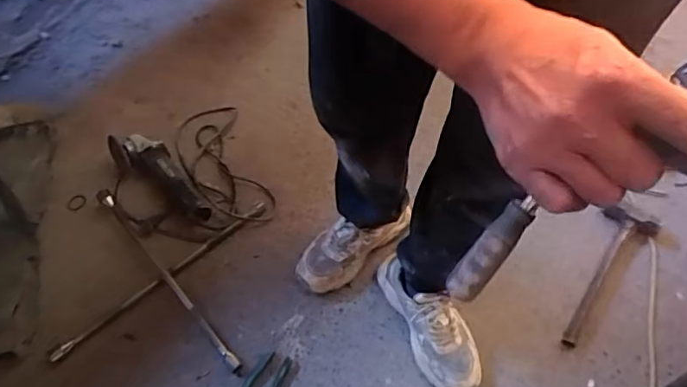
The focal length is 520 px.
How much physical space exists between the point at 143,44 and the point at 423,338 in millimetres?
1092

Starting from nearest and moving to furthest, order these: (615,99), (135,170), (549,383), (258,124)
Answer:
1. (615,99)
2. (549,383)
3. (135,170)
4. (258,124)

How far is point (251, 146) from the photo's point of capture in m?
1.26

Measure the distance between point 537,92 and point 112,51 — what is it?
1370 mm

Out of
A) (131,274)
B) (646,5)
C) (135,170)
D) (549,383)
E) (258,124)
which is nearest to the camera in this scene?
(646,5)

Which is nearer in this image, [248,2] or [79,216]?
[79,216]

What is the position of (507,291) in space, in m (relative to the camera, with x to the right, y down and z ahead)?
(0.324, 0.194, 1.039)

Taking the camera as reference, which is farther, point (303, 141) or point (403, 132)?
point (303, 141)

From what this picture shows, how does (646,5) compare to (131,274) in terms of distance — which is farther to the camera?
(131,274)

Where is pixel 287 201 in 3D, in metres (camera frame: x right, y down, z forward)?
(-0.128, 0.018, 1.168)

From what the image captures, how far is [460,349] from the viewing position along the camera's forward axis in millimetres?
909

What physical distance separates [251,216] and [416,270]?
0.42 metres

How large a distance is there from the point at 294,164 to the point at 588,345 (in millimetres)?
715

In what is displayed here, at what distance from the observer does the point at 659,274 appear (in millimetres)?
1073

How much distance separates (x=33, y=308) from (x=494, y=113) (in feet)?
3.25

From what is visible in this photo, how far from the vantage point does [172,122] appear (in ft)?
4.13

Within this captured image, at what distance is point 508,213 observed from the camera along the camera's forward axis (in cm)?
30.2

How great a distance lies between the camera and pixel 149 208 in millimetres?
1127

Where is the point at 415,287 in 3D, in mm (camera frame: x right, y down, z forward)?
(124, 165, 912)

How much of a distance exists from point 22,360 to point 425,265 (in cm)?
74.7

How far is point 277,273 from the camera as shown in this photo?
1068 mm

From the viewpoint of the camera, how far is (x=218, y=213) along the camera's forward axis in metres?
1.12

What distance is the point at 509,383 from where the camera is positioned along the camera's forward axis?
0.94 meters
